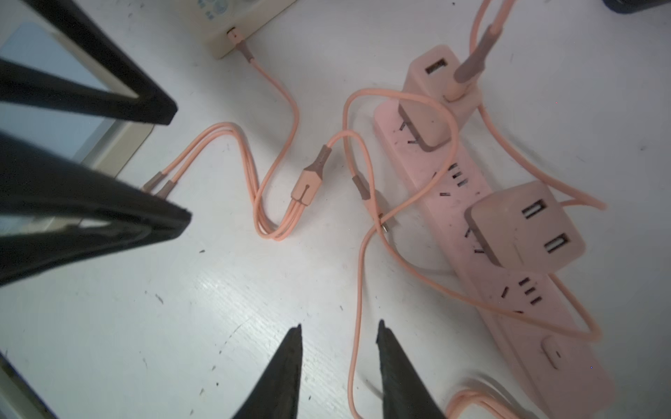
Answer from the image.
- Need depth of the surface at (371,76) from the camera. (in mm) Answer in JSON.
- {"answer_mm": 210}
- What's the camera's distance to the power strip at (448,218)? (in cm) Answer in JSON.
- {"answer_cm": 16.4}
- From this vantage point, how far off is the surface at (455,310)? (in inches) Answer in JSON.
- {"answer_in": 7.2}
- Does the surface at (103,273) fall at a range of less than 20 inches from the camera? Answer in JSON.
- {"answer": true}
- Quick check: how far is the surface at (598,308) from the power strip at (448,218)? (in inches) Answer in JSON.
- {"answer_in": 5.3}
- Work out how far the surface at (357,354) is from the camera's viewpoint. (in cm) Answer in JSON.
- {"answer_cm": 18.3}
